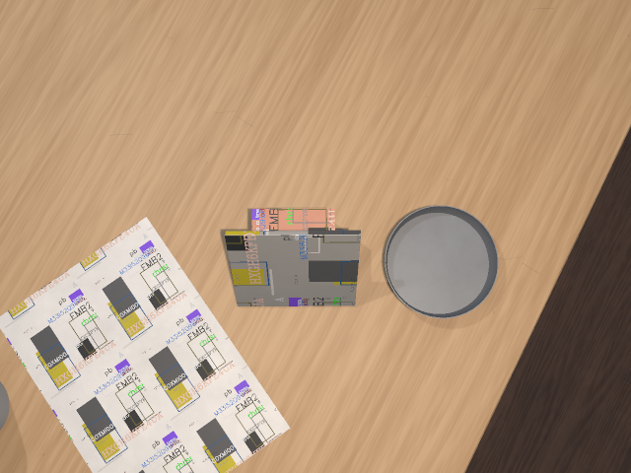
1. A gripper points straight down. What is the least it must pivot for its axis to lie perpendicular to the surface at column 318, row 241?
58°
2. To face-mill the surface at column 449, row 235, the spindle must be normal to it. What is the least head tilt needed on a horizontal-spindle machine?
90°
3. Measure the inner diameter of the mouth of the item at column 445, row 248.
12.7 cm
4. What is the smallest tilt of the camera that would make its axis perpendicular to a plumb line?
83°
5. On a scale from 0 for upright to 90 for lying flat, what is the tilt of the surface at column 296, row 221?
90°
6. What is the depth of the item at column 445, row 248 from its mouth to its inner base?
2.1 cm
